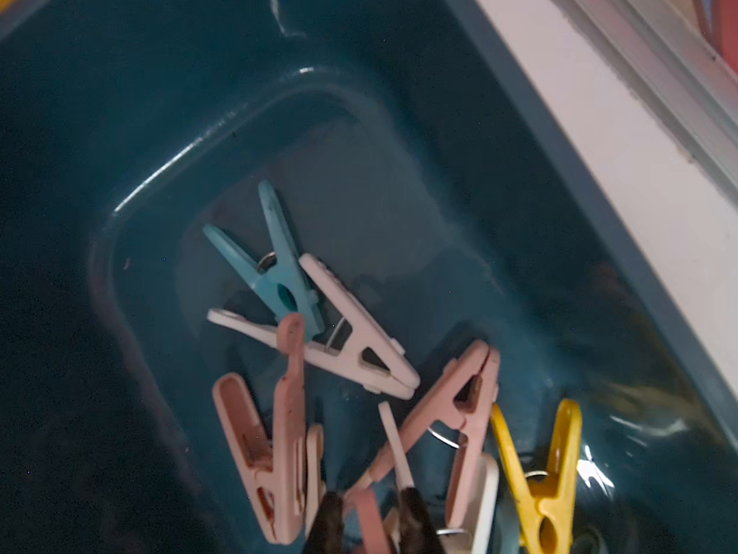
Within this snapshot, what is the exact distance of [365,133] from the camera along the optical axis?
0.15 meters

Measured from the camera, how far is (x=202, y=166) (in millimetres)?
156

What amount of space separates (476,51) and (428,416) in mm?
102

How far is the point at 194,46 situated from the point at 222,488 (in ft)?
0.48

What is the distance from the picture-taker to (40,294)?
13.9 centimetres

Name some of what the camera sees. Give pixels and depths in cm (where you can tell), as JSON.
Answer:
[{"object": "pink clothespin", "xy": [370, 551]}, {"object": "bin", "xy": [10, 245], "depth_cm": 13.0}]

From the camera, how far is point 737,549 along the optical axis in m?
0.09

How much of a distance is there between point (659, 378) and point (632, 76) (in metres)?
0.12

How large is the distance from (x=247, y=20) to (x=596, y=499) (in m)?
0.19

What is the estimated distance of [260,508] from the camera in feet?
0.44

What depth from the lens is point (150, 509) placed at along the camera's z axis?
0.13m

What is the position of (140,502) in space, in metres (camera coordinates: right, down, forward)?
(-0.078, 0.072, 0.132)

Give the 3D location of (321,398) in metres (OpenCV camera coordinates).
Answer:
(-0.018, 0.043, 0.147)

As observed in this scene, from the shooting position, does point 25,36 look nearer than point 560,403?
Yes

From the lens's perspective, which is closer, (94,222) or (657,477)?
(657,477)

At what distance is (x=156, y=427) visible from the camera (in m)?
0.15

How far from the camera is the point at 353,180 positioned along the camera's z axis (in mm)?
149

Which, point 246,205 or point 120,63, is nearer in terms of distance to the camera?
point 120,63
